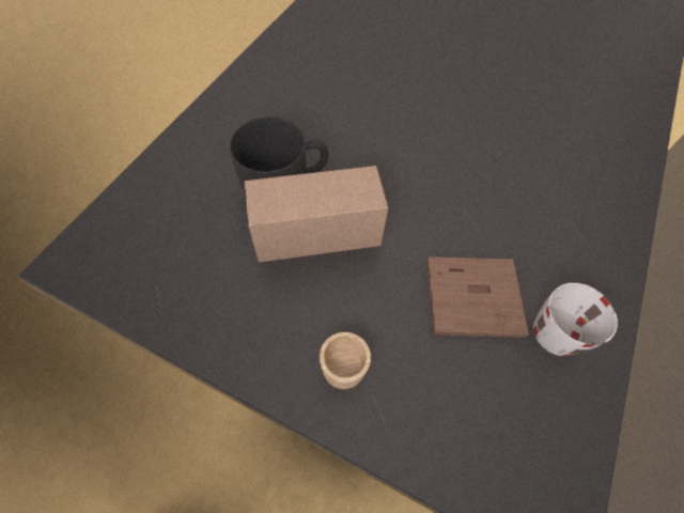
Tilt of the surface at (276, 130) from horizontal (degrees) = 89°
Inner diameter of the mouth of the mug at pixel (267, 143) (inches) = 3.3 inches
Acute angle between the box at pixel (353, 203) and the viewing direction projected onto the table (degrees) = 77°
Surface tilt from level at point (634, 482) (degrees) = 90°
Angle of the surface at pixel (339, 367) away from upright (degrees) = 90°
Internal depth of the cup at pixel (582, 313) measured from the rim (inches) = 2.0 inches
